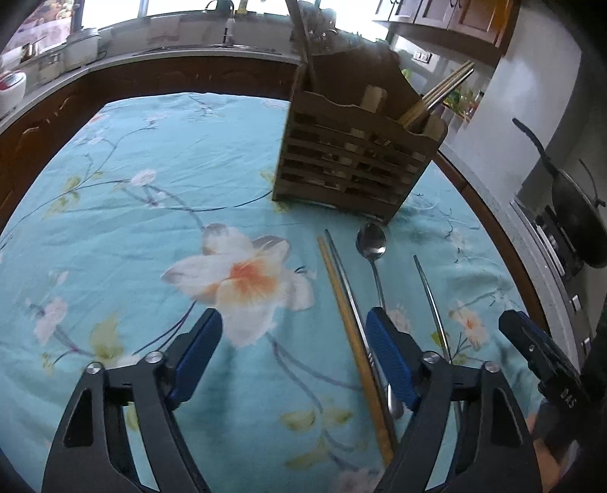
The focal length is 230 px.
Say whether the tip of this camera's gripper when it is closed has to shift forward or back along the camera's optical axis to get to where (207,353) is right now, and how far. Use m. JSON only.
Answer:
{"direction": "back", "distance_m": 0.040}

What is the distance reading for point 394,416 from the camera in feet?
0.413

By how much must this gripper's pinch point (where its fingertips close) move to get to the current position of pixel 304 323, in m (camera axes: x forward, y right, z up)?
(0.031, 0.009, -0.018)

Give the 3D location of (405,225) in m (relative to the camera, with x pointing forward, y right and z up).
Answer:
(0.262, 0.138, 0.029)

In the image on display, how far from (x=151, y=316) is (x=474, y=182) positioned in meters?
0.584

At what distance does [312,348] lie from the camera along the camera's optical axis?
0.151 m

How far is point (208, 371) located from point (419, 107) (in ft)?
0.971

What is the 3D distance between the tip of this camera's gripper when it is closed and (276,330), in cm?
3.2

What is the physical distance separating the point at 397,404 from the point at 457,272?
0.606 feet

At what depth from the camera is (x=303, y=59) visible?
0.475 feet

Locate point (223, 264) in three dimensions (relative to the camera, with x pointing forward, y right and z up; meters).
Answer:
(0.175, -0.053, -0.012)

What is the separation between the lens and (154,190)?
20.5 cm

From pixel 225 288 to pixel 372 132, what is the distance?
0.172m

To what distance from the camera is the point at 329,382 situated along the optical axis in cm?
13.8

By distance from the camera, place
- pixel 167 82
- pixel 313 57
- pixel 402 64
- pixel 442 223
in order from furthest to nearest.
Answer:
pixel 402 64 > pixel 167 82 > pixel 442 223 > pixel 313 57

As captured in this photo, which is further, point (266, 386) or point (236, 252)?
point (236, 252)

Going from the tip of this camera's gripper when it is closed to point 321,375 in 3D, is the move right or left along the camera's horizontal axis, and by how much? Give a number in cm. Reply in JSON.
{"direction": "right", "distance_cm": 1.9}

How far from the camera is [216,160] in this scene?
0.835 ft

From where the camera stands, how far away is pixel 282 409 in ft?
0.395

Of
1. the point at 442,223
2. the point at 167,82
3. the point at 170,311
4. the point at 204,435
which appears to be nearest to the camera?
the point at 204,435

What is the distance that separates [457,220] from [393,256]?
0.199 meters

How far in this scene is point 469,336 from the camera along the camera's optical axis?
0.598 feet

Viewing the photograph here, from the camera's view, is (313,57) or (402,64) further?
(402,64)

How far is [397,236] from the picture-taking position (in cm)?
24.7

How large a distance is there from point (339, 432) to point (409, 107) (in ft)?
0.983

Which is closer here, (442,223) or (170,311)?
(170,311)

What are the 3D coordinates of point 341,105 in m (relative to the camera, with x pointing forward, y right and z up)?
(0.157, 0.038, 0.113)
